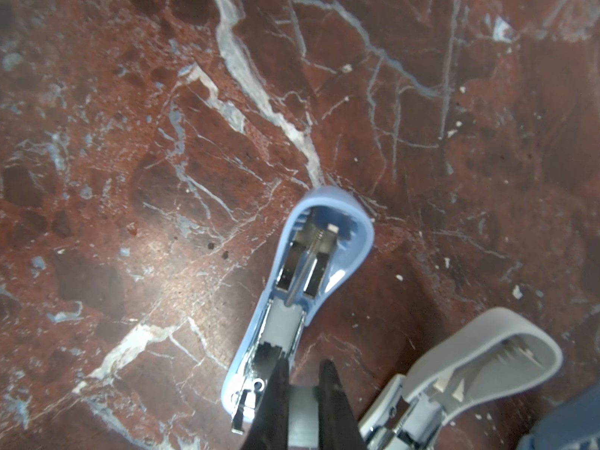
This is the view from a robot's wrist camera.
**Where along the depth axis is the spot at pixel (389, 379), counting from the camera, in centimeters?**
13.0

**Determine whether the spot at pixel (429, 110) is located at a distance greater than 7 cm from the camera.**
yes

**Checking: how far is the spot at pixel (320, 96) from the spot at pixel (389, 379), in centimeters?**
13.7

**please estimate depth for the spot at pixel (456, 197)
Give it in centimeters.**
12.8

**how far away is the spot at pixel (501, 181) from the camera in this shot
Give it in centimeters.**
12.9

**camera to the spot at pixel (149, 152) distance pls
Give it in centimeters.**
11.6

